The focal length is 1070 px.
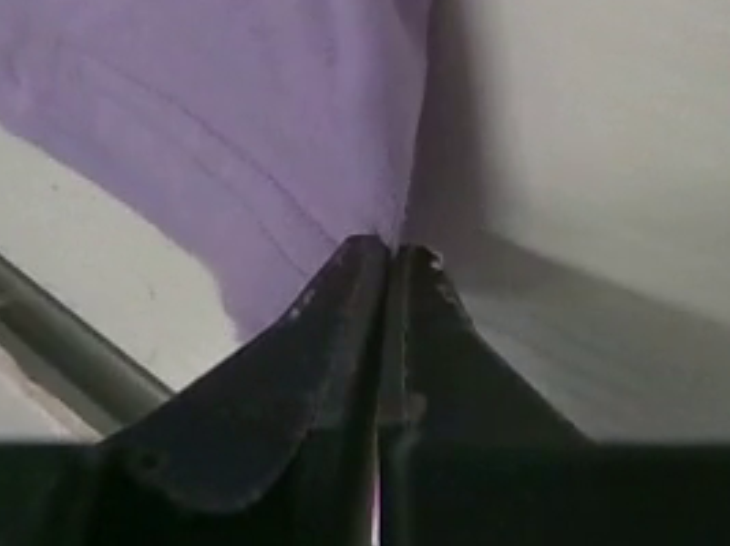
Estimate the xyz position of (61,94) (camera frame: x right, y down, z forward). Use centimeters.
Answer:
(-6.6, -3.9, 23.4)

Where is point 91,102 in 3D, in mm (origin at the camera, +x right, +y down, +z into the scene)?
(-57, -36, 225)

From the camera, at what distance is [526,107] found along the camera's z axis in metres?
0.144

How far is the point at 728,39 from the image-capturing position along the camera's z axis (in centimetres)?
11.7

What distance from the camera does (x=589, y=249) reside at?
14.6 cm

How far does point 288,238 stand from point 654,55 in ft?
0.272

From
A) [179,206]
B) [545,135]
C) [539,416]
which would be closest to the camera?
[539,416]

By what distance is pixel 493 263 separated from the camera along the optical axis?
0.526 ft

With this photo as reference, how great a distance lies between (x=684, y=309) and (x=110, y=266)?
0.517 feet

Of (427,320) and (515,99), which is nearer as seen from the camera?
(427,320)

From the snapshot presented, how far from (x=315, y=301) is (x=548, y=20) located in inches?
1.91

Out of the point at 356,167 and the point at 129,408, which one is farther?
the point at 129,408

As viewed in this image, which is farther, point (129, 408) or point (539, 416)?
point (129, 408)

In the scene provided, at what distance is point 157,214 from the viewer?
0.736 ft

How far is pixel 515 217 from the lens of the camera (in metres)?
0.154

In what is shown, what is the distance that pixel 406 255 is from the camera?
139 mm

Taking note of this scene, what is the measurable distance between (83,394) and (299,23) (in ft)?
0.553

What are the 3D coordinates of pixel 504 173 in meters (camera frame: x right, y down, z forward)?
(0.020, -0.014, 0.152)

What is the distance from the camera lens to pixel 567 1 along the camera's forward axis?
0.432 feet

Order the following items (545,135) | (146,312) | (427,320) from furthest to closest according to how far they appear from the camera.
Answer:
(146,312), (545,135), (427,320)

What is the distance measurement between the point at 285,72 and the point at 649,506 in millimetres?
144

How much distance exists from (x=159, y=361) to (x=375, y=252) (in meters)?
0.130

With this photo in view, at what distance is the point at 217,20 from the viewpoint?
7.07 inches
